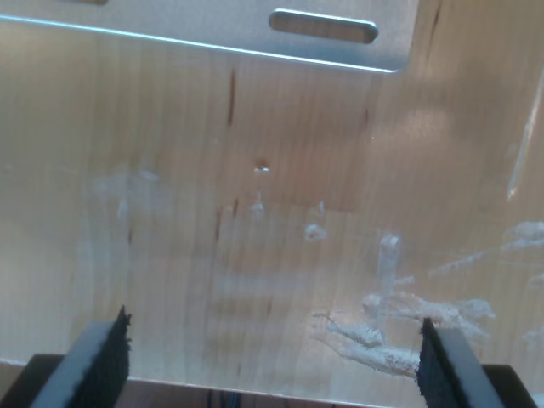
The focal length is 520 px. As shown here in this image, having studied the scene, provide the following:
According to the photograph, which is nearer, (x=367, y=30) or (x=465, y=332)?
(x=367, y=30)

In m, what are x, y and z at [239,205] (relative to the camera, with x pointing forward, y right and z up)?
(0.163, -0.012, -0.001)

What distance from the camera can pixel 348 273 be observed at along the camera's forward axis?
0.553 ft

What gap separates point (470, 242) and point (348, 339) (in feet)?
0.166

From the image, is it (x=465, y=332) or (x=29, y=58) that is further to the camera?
(x=465, y=332)

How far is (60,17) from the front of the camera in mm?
148

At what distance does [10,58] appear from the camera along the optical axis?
0.152 meters

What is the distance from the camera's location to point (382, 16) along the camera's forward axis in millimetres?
149

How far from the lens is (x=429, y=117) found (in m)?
0.158

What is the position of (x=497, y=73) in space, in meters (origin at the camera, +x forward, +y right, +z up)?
(0.156, 0.066, 0.038)

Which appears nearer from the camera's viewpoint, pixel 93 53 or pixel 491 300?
pixel 93 53

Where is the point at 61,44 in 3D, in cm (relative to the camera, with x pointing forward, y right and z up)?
(15.1, -6.3, 4.6)

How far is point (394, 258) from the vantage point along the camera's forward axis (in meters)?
0.168

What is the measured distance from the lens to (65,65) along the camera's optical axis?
0.152 meters

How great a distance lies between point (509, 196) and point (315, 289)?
0.068 metres

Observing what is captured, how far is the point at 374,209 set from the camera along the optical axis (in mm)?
164

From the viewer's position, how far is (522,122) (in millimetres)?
159

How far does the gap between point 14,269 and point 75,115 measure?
2.15 inches

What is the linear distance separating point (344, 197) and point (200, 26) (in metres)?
0.067

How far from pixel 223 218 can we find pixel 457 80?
8.3 centimetres

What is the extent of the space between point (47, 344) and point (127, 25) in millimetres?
106
